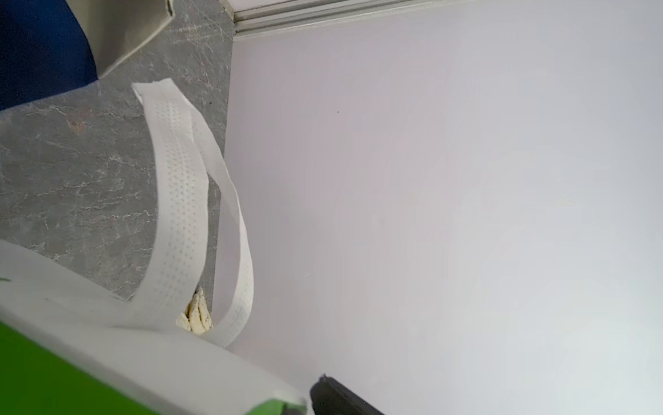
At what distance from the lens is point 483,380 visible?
0.607m

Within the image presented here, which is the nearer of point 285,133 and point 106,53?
point 106,53

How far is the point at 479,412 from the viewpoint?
1.980ft

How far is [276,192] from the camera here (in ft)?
2.285

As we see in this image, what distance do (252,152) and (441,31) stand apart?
1.213ft

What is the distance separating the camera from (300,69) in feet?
2.353

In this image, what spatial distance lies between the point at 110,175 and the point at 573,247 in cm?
62.4

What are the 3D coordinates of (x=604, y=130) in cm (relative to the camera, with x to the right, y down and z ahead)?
(37.6, -10.0, 62.3)

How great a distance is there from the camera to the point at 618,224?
60.6cm

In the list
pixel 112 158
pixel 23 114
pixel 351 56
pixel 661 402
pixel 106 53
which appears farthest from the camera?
pixel 351 56

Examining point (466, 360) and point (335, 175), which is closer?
point (466, 360)

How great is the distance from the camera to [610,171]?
2.020ft

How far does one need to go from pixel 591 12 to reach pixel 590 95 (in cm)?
11.8

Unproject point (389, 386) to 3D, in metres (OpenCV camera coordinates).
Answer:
(0.085, 0.263, 0.628)

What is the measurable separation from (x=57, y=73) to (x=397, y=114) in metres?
0.568

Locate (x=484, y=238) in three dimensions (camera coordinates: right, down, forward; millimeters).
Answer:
(223, 45, 632)

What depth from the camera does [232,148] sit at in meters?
0.722

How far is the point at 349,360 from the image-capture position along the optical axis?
0.644 metres

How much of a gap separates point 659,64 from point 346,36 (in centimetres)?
44.2

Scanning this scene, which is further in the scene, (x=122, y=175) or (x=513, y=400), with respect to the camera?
(x=513, y=400)

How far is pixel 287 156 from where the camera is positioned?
2.300ft

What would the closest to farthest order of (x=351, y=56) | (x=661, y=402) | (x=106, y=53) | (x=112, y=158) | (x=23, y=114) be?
1. (x=106, y=53)
2. (x=23, y=114)
3. (x=112, y=158)
4. (x=661, y=402)
5. (x=351, y=56)

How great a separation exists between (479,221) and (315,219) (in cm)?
25.3
